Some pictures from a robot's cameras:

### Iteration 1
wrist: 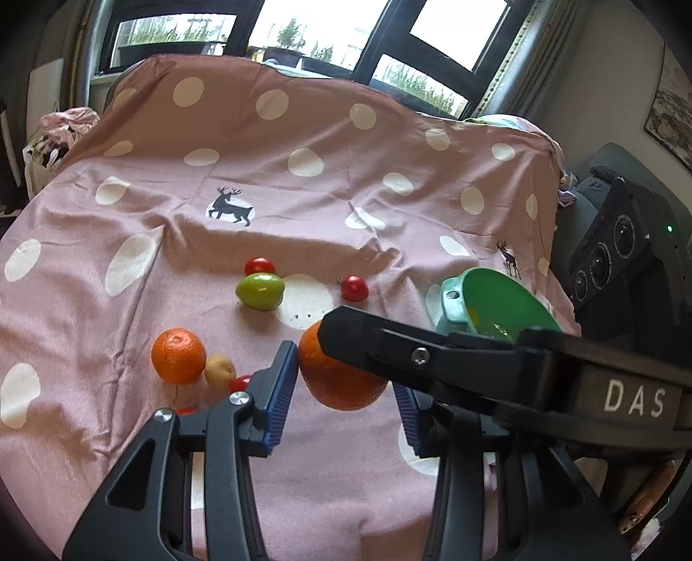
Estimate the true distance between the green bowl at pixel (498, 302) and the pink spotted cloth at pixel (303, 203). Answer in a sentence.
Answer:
It's about 31.8 centimeters.
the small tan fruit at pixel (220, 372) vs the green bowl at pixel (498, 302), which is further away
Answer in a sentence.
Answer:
The green bowl is further.

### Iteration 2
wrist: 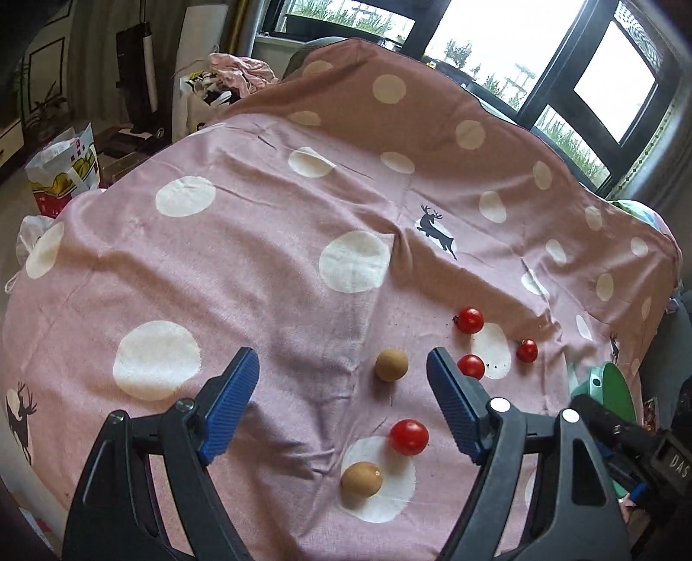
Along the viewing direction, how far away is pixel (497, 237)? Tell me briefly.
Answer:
Estimated at 40.5 centimeters.
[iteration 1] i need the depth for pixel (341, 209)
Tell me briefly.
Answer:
Around 42.0 centimeters.
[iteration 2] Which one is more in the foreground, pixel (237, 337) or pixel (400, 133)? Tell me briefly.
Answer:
Pixel (237, 337), I think.

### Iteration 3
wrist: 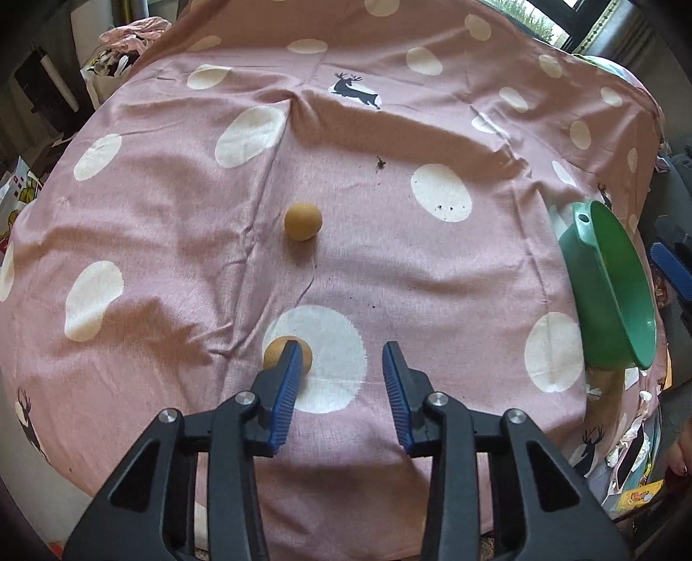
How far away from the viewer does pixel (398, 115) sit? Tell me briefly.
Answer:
Estimated at 22.0 centimeters.
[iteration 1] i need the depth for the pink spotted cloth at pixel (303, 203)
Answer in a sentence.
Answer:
It's roughly 38.9 centimeters from the lens.
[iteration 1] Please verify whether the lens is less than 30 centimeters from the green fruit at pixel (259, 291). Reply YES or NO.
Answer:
YES.
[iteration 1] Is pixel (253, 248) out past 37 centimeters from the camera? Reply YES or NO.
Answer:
NO.
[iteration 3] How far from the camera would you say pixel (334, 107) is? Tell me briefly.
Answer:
Around 20.9 centimeters.
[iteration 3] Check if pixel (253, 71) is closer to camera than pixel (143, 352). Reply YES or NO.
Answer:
NO.
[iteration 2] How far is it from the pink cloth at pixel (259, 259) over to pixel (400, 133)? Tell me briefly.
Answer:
About 40.3 centimeters apart.
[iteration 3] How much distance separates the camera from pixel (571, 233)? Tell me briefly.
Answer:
18.9 centimeters, roughly.
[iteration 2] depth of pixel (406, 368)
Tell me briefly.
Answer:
19.6 centimeters, roughly.
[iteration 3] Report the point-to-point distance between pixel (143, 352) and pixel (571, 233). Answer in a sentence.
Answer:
They're about 36.9 centimeters apart.
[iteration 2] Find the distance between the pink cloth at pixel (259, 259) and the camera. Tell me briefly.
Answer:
Looks like 22.4 centimeters.
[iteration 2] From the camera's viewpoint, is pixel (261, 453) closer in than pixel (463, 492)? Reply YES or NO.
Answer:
YES.
